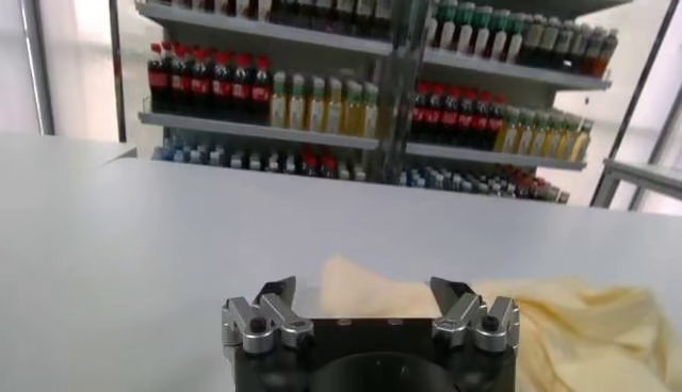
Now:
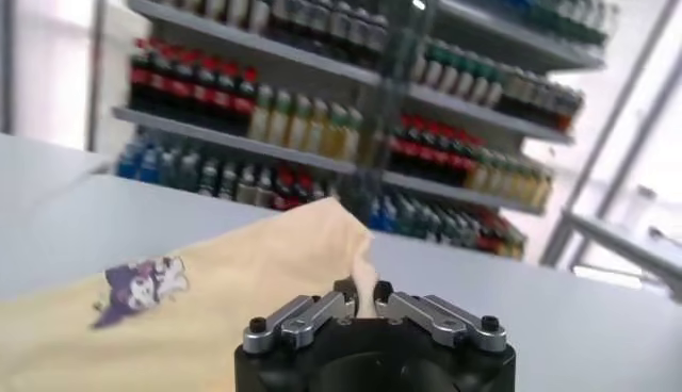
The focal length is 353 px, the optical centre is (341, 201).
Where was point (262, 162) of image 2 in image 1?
[286, 149]
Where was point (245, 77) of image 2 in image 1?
[259, 66]
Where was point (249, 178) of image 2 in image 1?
[275, 166]
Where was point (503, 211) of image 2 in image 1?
[540, 171]
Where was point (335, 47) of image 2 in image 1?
[343, 22]
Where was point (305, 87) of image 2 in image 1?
[319, 68]
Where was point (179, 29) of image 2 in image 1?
[191, 30]
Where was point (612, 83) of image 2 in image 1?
[650, 14]
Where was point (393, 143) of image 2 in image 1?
[414, 113]
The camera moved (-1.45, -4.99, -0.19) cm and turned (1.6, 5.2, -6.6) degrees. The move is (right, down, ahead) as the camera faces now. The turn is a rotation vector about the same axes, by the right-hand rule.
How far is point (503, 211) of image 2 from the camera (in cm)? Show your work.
Same point in image 1: (540, 171)
Lens distortion: small
With the camera's turn undone = (540, 171) rotated by (-1.6, -5.2, 6.6) degrees = (501, 202)
Parallax in y = 202 − 211 = -9 px, too small to triangulate
Estimated depth ≈ 226.8 cm
